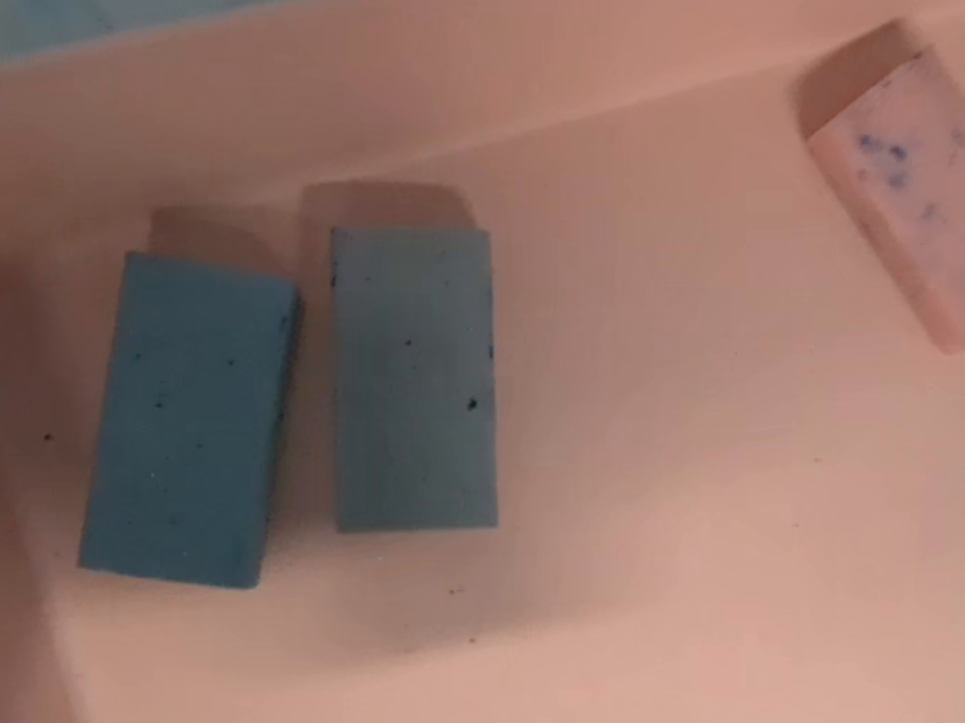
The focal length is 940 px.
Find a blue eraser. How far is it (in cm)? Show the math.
Position in the image: (206, 321)
Edges: (103, 409), (276, 436)
Span in the image = √((276 - 103)² + (436 - 409)²) = 175 px
True span ≈ 2.4 cm
Depth = focal length · true span / span in the image = 940 · 2.4 / 175 = 12.9 cm
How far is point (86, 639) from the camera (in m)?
0.143
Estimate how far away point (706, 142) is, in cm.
15.9
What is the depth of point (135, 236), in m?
0.144
